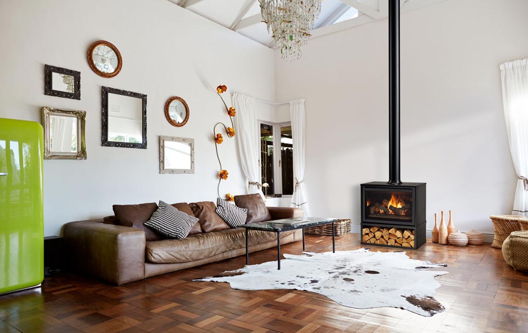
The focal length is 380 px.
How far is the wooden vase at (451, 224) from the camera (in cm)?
539.8
